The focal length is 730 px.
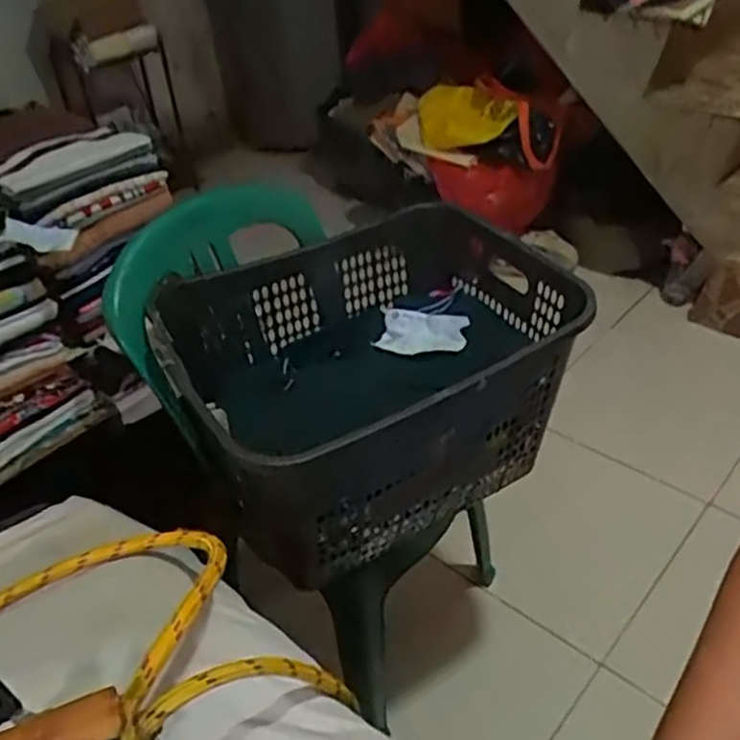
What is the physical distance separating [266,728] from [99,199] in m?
0.92

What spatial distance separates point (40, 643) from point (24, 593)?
59mm

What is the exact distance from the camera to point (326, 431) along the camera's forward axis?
988mm

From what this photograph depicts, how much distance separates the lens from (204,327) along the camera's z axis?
1107 mm

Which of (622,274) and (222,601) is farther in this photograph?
(622,274)

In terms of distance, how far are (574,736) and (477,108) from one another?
72.64 inches

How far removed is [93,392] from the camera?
1.11m

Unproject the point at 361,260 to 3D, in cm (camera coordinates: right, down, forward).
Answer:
(-1.4, -18.9, 125.3)

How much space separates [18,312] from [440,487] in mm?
632

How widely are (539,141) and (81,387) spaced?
5.624ft

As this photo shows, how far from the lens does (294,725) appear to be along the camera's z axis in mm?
561

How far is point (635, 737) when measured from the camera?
1.25 meters

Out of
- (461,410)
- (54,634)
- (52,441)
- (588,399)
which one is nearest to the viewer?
(54,634)

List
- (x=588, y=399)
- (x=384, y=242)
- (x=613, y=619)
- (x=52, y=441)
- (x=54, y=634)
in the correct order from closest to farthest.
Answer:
(x=54, y=634) < (x=52, y=441) < (x=384, y=242) < (x=613, y=619) < (x=588, y=399)

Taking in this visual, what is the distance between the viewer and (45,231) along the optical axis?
1.08 meters

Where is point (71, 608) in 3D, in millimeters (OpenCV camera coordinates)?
(-273, 217, 665)

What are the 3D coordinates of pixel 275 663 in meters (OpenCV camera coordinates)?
(-0.070, 0.217, 0.538)

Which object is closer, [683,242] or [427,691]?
[427,691]

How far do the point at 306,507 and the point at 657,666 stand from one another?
780 millimetres

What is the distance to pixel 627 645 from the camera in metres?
1.38

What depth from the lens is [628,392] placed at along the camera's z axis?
7.403 feet

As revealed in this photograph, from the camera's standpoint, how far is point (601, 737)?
1266 millimetres

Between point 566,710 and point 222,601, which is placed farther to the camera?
point 566,710
